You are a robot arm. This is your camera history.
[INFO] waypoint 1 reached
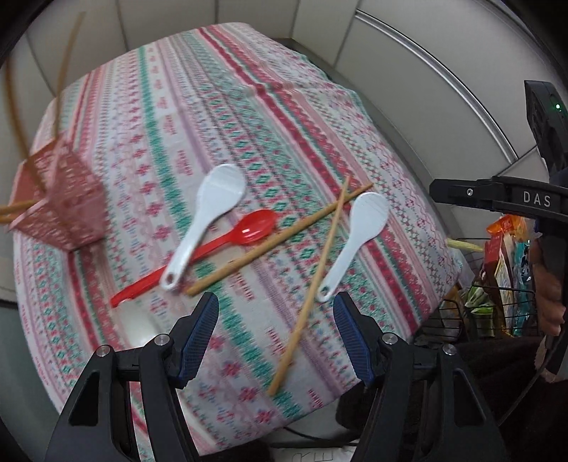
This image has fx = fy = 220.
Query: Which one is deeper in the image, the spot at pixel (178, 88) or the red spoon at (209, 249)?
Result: the spot at pixel (178, 88)
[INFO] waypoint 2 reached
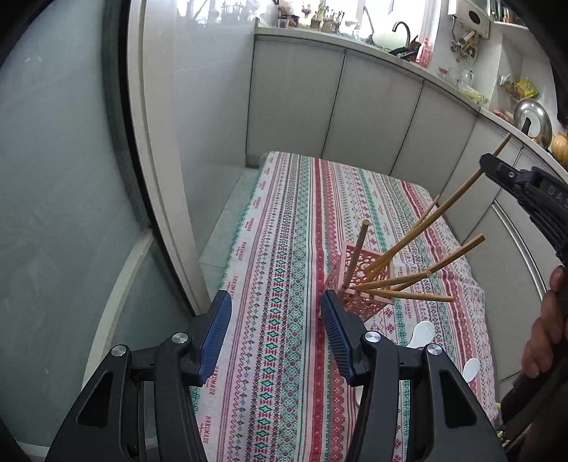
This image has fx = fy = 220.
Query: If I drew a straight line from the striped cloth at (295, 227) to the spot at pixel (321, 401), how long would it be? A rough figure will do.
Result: about 13 in
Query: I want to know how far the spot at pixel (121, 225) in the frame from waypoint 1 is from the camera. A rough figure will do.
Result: about 7 in
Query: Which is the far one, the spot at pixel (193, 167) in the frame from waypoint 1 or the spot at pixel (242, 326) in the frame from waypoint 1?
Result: the spot at pixel (193, 167) in the frame from waypoint 1
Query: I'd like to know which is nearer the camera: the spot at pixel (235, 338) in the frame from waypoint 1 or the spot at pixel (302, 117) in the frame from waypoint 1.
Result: the spot at pixel (235, 338) in the frame from waypoint 1
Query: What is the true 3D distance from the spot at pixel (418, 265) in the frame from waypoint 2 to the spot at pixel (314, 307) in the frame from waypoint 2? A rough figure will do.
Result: about 11 in
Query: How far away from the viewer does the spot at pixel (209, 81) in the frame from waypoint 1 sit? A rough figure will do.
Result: about 11 in
